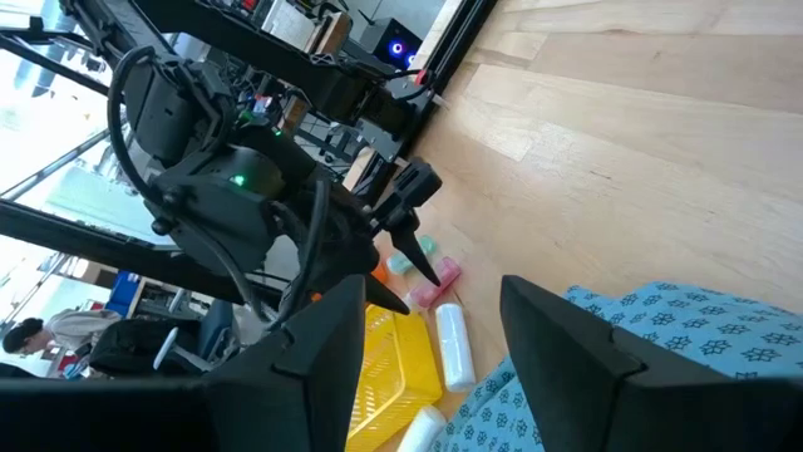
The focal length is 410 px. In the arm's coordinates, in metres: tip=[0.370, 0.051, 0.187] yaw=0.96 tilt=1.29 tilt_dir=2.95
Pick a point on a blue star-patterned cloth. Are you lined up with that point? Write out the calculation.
Blue star-patterned cloth: at (715, 329)
Going straight down, the gripper lands at: (757, 418)
Gap right in the picture ≈ 0.022 m (measured in the arm's xy plane; from this camera angle, the point appears left of the landing spot)
Gap up in the picture ≈ 0.017 m
Picture right, in the arm's axes = (cos(yaw), sin(yaw)) = (cos(0.96), sin(0.96)) = (0.574, 0.819)
Picture up, in the arm's axes = (-sin(yaw), cos(yaw)) = (-0.819, 0.574)
Move = gap right · picture right + gap up · picture up = 0.022 · (0.574, 0.819) + 0.017 · (-0.819, 0.574) = (-0.001, 0.028) m
New position = tip + move = (0.370, 0.051) + (-0.001, 0.028) = (0.369, 0.079) m
Distance to move = √((-0.001)² + 0.028²) = 0.028 m
Lined up (within 0.02 m)? 0.028 ≥ 0.02, so no
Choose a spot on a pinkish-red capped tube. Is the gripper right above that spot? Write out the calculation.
Pinkish-red capped tube: at (448, 270)
Going straight down, the gripper lands at: (757, 418)
Gap right in the picture ≈ -0.189 m
Gap up in the picture ≈ 0.186 m
Picture right, in the arm's axes = (cos(yaw), sin(yaw)) = (cos(0.96), sin(0.96)) = (0.574, 0.819)
Picture up, in the arm's axes = (-sin(yaw), cos(yaw)) = (-0.819, 0.574)
Move = gap right · picture right + gap up · picture up = -0.189 · (0.574, 0.819) + 0.186 · (-0.819, 0.574) = (-0.261, -0.048) m
New position = tip + move = (0.370, 0.051) + (-0.261, -0.048) = (0.109, 0.003) m
Distance to move = √((-0.261)² + (-0.048)²) = 0.265 m
Lined up (within 0.02 m)? 0.265 ≥ 0.02, so no
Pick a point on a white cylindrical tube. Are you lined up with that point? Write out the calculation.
White cylindrical tube: at (453, 344)
Going straight down, the gripper lands at: (757, 418)
Gap right in the picture ≈ -0.185 m
Gap up in the picture ≈ 0.101 m
Picture right, in the arm's axes = (cos(yaw), sin(yaw)) = (cos(0.96), sin(0.96)) = (0.574, 0.819)
Picture up, in the arm's axes = (-sin(yaw), cos(yaw)) = (-0.819, 0.574)
Move = gap right · picture right + gap up · picture up = -0.185 · (0.574, 0.819) + 0.101 · (-0.819, 0.574) = (-0.189, -0.094) m
New position = tip + move = (0.370, 0.051) + (-0.189, -0.094) = (0.181, -0.043) m
Distance to move = √((-0.189)² + (-0.094)²) = 0.211 m
Lined up (within 0.02 m)? 0.211 ≥ 0.02, so no
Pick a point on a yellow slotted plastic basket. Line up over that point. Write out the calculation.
Yellow slotted plastic basket: at (382, 376)
Going straight down, the gripper lands at: (757, 418)
Gap right in the picture ≈ -0.312 m
Gap up in the picture ≈ 0.113 m
Picture right, in the arm's axes = (cos(yaw), sin(yaw)) = (cos(0.96), sin(0.96)) = (0.574, 0.819)
Picture up, in the arm's axes = (-sin(yaw), cos(yaw)) = (-0.819, 0.574)
Move = gap right · picture right + gap up · picture up = -0.312 · (0.574, 0.819) + 0.113 · (-0.819, 0.574) = (-0.272, -0.191) m
New position = tip + move = (0.370, 0.051) + (-0.272, -0.191) = (0.098, -0.140) m
Distance to move = √((-0.272)² + (-0.191)²) = 0.332 m
Already lined up (within 0.02 m)? 0.332 ≥ 0.02, so no
